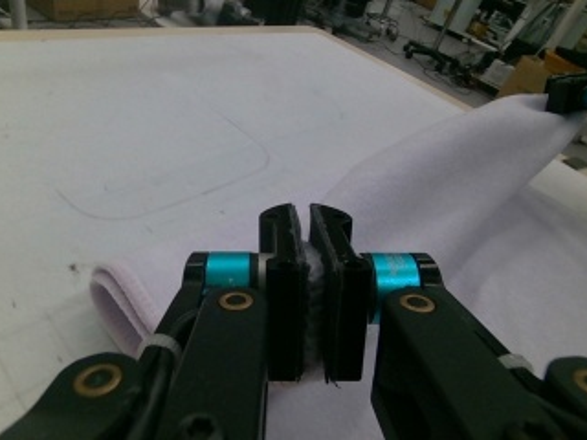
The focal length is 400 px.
Distance from camera: which is greater, the point at x=305, y=360 or the point at x=44, y=88? Answer: The point at x=44, y=88
Please compute the straight-line distance between the point at x=11, y=417 and the point at x=538, y=68. A rough figure will do. Answer: 331cm
depth of the point at x=387, y=310
A rough figure will do. Answer: 7cm
how far is it the point at x=387, y=310 to the point at x=431, y=65
A rough figure will do. Answer: 374cm
Does the gap between the lens and the point at x=538, y=68 exceed 100cm? True or false? Answer: True
distance camera the point at x=11, y=417
A rough figure will do. Answer: 12cm
Which has the larger depth value, the point at x=151, y=198 or the point at x=431, y=65? Answer: The point at x=431, y=65
